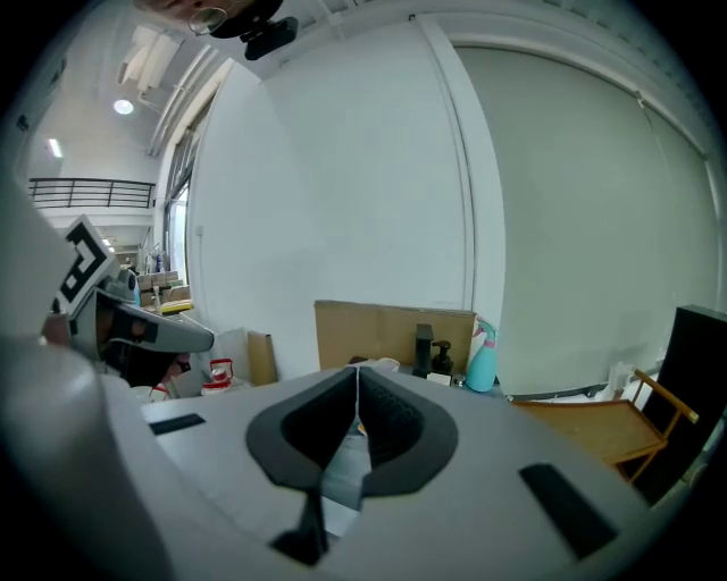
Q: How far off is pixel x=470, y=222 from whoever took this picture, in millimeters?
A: 471 mm.
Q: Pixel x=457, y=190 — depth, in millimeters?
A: 477 mm.
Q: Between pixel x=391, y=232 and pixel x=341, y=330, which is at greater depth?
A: Pixel x=341, y=330.
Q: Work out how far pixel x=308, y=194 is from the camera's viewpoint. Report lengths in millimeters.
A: 679 mm.
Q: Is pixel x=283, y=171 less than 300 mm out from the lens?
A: No.
